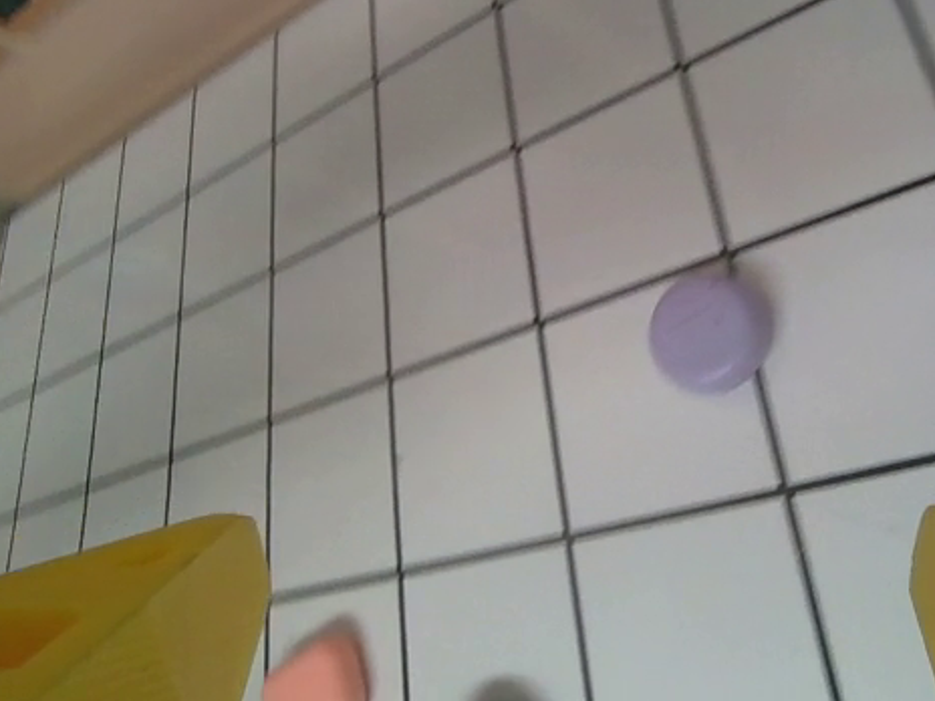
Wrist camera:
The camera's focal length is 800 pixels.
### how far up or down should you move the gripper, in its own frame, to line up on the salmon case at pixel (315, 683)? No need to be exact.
down 0.28 meters

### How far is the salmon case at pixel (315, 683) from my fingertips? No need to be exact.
0.35 meters

